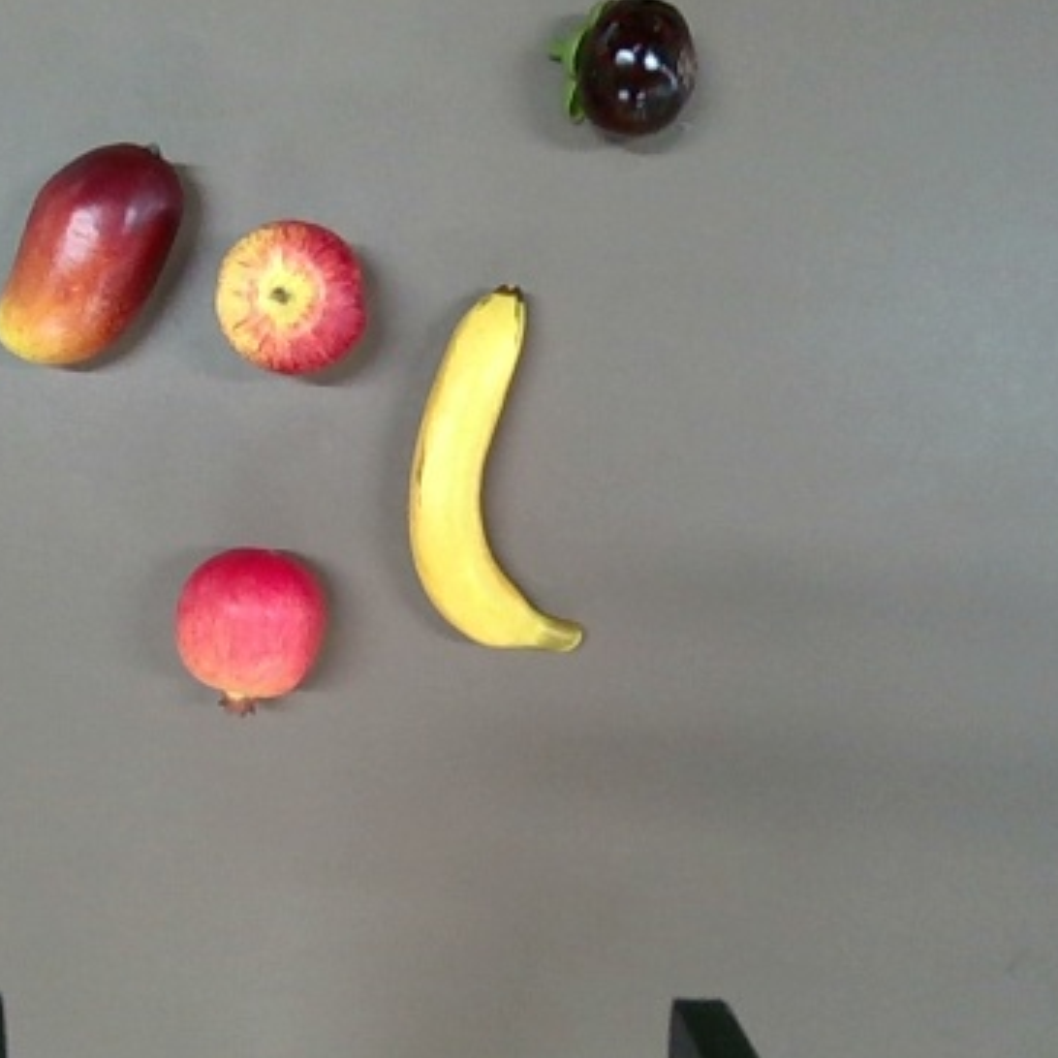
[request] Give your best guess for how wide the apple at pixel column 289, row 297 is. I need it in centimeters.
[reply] 7.2 cm.
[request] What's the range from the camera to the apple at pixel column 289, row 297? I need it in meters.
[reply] 0.533 m.
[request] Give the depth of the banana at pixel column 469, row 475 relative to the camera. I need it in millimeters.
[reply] 573 mm.
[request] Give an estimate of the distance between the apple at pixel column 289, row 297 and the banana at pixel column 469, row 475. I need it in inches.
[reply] 4.9 in.
